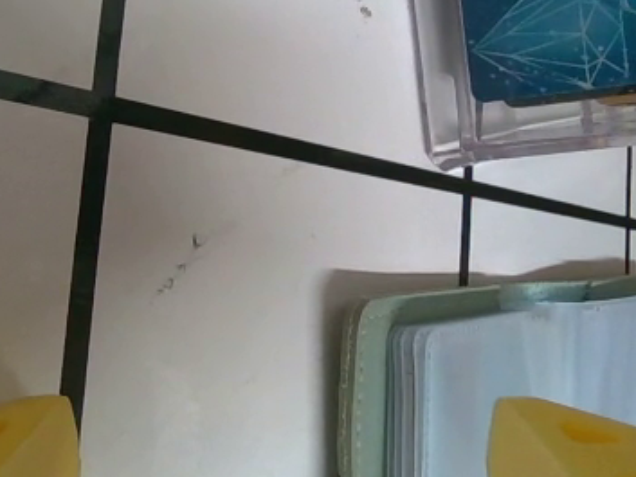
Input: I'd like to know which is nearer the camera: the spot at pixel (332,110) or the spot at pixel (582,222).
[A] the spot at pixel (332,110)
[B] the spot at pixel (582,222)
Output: [A] the spot at pixel (332,110)
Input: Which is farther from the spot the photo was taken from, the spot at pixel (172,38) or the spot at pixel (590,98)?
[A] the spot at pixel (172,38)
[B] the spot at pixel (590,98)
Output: [B] the spot at pixel (590,98)
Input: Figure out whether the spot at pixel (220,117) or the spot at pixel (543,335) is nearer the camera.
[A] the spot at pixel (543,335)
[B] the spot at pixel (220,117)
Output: [B] the spot at pixel (220,117)
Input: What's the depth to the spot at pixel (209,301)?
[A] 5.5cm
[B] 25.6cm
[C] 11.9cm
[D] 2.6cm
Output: [C] 11.9cm
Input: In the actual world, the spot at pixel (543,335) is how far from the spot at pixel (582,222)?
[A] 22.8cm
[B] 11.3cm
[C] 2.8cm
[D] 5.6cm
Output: [D] 5.6cm
